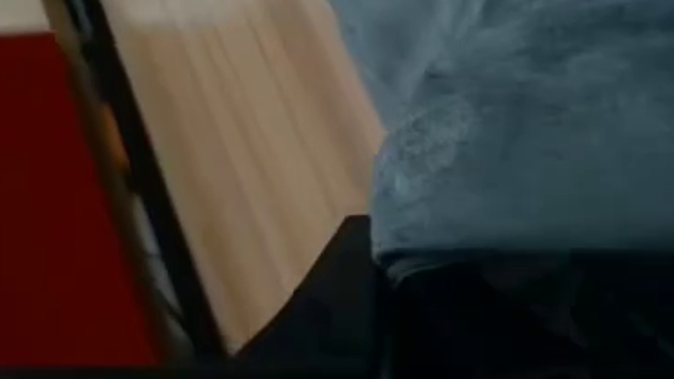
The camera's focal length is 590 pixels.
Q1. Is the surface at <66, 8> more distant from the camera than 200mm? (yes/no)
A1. yes

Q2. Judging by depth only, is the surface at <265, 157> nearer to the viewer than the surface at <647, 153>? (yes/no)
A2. no

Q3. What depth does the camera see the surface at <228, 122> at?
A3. 398mm

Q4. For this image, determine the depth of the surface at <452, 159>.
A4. 112mm

